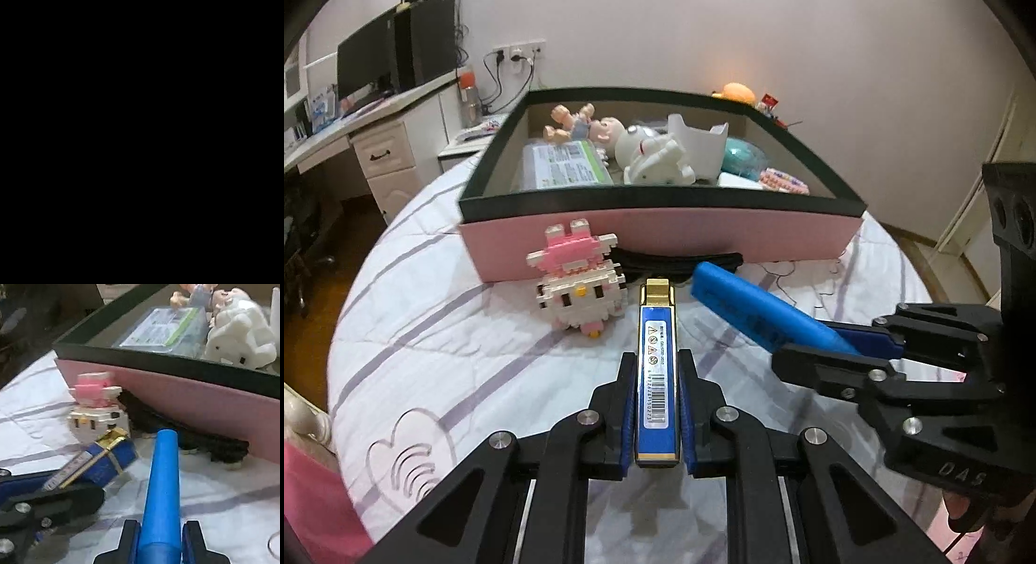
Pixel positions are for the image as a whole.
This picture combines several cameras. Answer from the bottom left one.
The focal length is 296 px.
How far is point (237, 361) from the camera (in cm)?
20.0
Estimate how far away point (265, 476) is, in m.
0.159
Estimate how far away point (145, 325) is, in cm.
23.9
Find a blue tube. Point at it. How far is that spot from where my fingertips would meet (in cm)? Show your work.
Where the fingertips would meet: pixel (162, 538), depth: about 12.9 cm
Blue tube: pixel (162, 506), depth: about 11.2 cm
Ahead = object depth - fingertip depth = 11.2 - 12.9 = -1.7 cm
Right of the fingertips: about 0.0 cm
Down from the fingertips: about -1.8 cm
Distance = sqrt(ahead^2 + right^2 + down^2) = sqrt((-1.7)^2 + 0.0^2 + (-1.8)^2) = 2.5 cm
